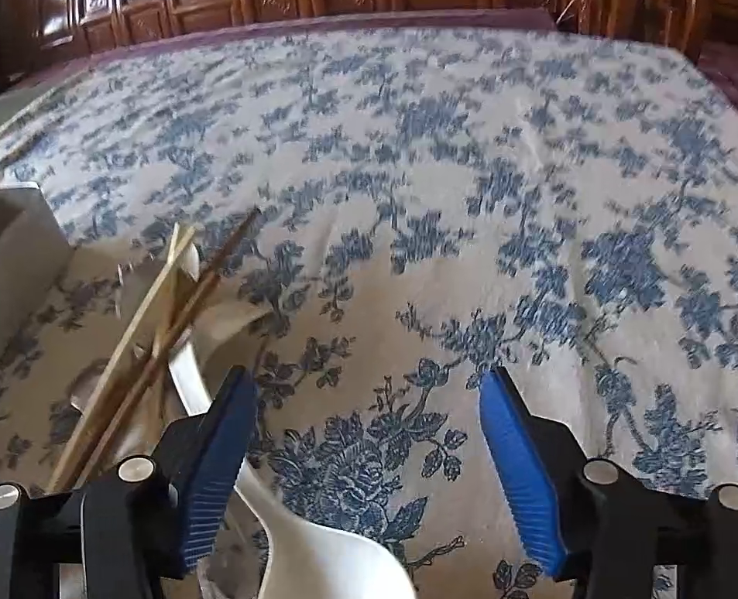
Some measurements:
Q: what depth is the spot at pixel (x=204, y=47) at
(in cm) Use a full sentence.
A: From the lens, the spot at pixel (x=204, y=47) is about 62.6 centimetres away.
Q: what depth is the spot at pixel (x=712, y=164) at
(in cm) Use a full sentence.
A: From the lens, the spot at pixel (x=712, y=164) is about 29.2 centimetres away.
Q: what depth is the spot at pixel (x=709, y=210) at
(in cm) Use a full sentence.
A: From the lens, the spot at pixel (x=709, y=210) is about 25.4 centimetres away.
